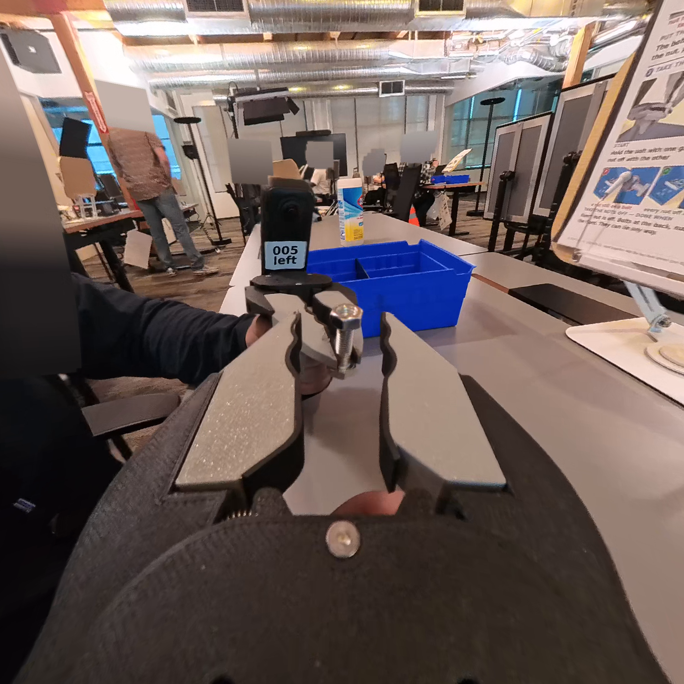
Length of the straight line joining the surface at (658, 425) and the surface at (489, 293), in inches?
13.9 in
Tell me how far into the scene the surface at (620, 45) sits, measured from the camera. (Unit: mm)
4594 mm
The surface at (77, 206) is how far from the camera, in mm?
2104 mm
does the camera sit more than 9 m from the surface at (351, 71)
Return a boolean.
false
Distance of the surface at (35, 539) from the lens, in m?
0.250 m
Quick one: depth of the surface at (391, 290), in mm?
416 mm
